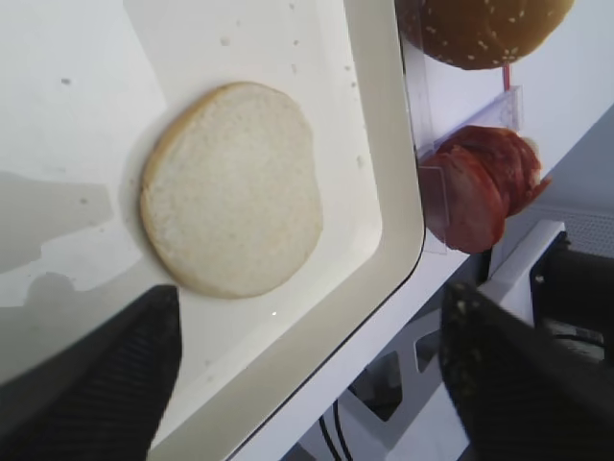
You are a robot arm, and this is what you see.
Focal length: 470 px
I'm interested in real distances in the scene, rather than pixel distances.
The distance of the point at [80, 93] from the point at [323, 397] is about 21.2 cm.
The 3D distance between the point at [257, 314] and the point at [285, 197] comes to 6.1 cm.
The estimated depth of the point at [80, 93] from the camera is 15.6 cm.
In this photo, of the point at [285, 197] and the point at [323, 397], the one closer to the camera is the point at [285, 197].
Seen from the camera, the point at [89, 365] lies at a depth of 7.9 cm.
In camera coordinates, the point at [257, 314] has a depth of 22.9 cm.
The point at [507, 17] has a depth from the camera of 22.0 cm.
A string stretched from the point at [89, 365] to the point at [15, 88] would measure 10.4 cm.
